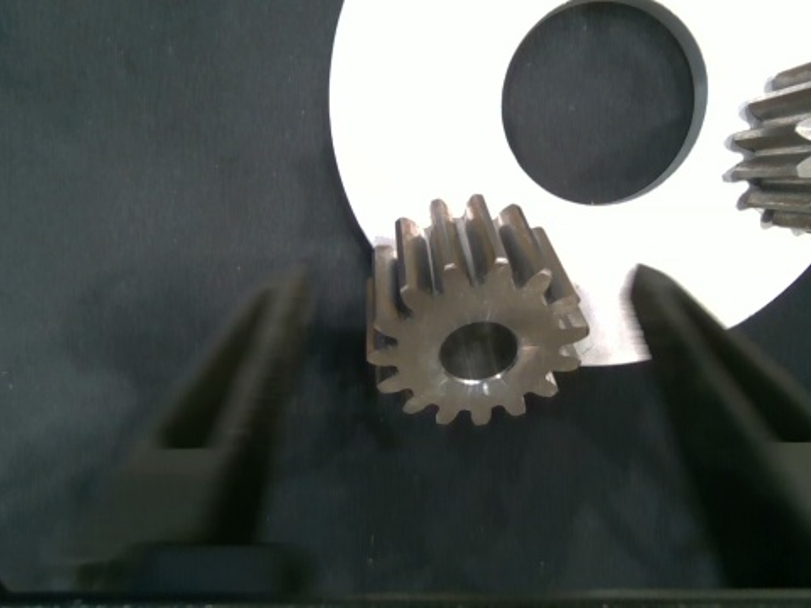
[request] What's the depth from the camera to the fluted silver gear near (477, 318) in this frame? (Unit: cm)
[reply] It's about 10.5 cm away.
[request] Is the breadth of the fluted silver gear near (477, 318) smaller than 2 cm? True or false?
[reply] False
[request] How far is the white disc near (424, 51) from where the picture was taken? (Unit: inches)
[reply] Depth: 5.3 in.
